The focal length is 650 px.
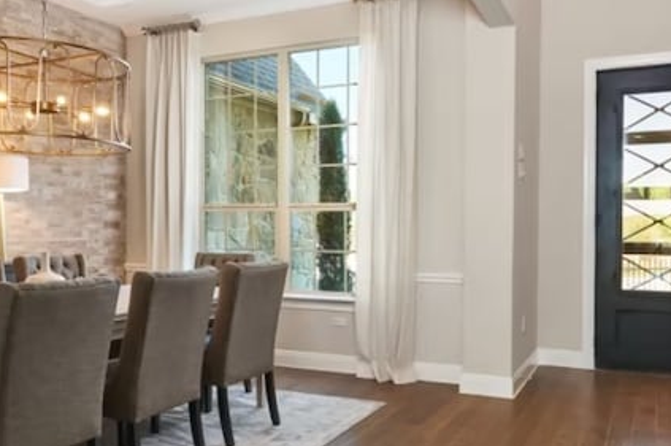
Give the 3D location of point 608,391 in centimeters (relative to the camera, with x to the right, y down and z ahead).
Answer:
(192, 118, 448)

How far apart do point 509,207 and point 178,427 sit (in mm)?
2539

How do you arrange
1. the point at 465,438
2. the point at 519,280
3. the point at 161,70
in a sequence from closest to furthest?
the point at 465,438 → the point at 519,280 → the point at 161,70

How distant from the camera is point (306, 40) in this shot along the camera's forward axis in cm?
547

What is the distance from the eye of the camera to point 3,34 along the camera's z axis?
5.22 metres

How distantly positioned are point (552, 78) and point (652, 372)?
2.46m

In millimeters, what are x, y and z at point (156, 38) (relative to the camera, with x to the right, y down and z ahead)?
(-1654, -1699, 6051)

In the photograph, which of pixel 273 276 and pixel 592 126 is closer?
pixel 273 276

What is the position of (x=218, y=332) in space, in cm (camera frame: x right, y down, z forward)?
(-62, 58, 345)

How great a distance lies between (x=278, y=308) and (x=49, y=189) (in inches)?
114

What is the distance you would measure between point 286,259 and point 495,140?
2.10 meters

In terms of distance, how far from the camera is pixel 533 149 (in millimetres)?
5049

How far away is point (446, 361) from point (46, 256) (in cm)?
287

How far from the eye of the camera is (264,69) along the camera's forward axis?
226 inches

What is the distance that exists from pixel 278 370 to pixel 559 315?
2.34 m

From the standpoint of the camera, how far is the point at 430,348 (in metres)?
4.93

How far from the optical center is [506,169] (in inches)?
173

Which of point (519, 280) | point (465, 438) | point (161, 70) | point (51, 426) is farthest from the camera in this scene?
point (161, 70)

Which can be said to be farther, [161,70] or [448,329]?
[161,70]

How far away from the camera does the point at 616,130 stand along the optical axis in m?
5.08

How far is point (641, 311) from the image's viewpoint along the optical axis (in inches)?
198

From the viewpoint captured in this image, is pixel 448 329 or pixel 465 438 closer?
pixel 465 438

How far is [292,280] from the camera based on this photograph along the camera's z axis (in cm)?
557
